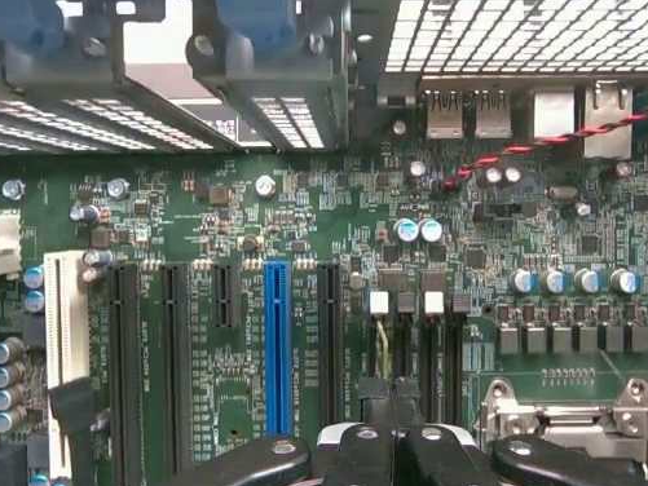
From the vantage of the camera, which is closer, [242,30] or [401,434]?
[242,30]

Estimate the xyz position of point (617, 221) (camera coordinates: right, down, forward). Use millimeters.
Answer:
(118, -8, 196)

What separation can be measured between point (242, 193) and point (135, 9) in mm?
114

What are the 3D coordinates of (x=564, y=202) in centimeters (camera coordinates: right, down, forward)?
(9.6, -1.6, 19.7)

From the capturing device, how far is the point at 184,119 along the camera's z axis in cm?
13.7

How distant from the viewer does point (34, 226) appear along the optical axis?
8.25 inches

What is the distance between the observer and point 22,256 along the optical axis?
8.27 inches

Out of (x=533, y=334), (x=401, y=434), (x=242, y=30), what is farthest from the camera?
(x=533, y=334)

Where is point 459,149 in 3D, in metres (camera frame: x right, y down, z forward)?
(0.053, -0.037, 0.197)

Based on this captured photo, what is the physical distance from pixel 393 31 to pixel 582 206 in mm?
108

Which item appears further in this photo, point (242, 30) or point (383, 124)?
point (383, 124)

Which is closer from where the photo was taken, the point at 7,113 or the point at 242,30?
the point at 242,30

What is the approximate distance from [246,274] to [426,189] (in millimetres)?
79

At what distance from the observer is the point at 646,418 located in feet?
0.643

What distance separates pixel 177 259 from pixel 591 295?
6.55 inches

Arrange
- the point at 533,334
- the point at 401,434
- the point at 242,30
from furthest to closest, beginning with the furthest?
1. the point at 533,334
2. the point at 401,434
3. the point at 242,30

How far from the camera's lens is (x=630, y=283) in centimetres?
18.9

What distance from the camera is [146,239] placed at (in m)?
0.207

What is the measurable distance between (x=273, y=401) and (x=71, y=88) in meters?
0.138

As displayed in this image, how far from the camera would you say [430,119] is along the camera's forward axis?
0.182 meters

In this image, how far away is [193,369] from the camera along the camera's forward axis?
0.685 feet

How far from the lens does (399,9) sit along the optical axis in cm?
11.2

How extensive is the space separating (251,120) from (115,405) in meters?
0.133
